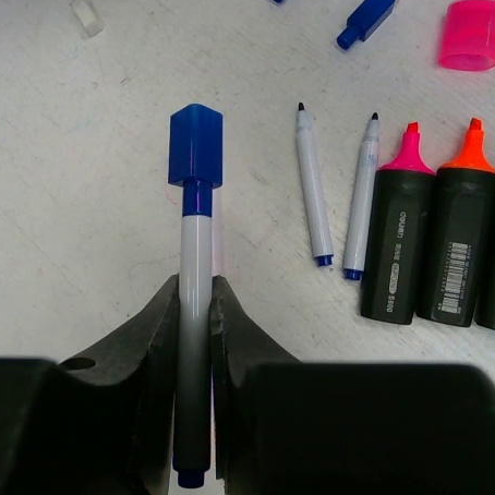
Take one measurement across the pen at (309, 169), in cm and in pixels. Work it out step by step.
Physical size ≈ 8.8 cm
Opposite edges: (298, 104), (325, 265)
Size in pixels = √((325 − 298)² + (265 − 104)²) = 163 px
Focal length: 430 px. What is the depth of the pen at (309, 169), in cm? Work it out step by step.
Depth = focal length × physical size / size in pixels = 430 × 8.8 / 163 = 23.2 cm
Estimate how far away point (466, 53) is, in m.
0.207
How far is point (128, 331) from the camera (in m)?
0.095
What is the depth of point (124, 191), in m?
0.248
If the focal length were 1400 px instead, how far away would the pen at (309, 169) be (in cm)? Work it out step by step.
Depth = focal length × physical size / size in pixels = 1400 × 8.8 / 163 = 75.6 cm
